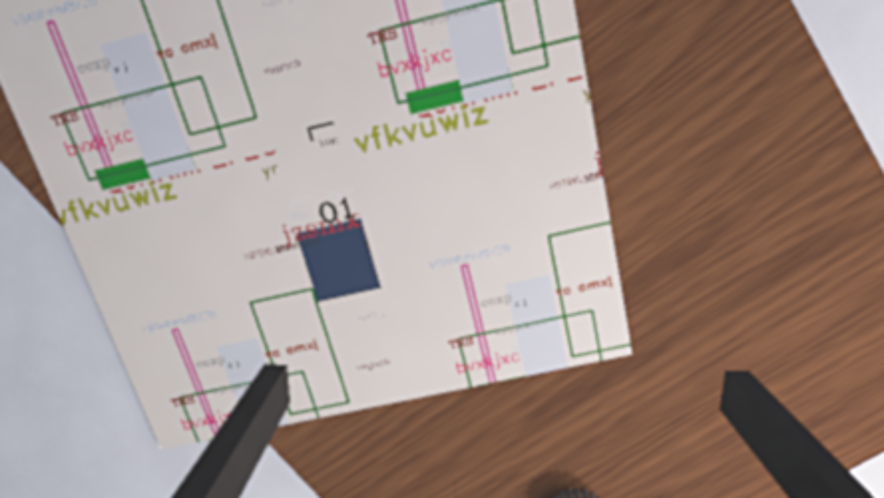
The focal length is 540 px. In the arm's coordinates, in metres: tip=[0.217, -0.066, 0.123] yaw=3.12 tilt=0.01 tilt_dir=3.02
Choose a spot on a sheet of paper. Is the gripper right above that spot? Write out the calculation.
Sheet of paper: at (281, 58)
Where the gripper would land: (482, 258)
Gap right in the image ≈ -0.074 m
Gap up in the image ≈ 0.076 m
Image right, in the arm's axes = (cos(yaw), sin(yaw)) = (cos(3.12), sin(3.12)) = (-1.000, 0.022)
Image up, in the arm's axes = (-sin(yaw), cos(yaw)) = (-0.022, -1.000)
Move = gap right × image right + gap up × image up = -0.074 × (-1.000, 0.022) + 0.076 × (-0.022, -1.000) = (0.072, -0.078) m
Target = tip + move = (0.217, -0.066) + (0.072, -0.078) = (0.289, -0.144) m
Distance to move = √(0.072² + (-0.078)²) = 0.106 m
Lined up (within 0.02 m)? 0.106 ≥ 0.02, so no
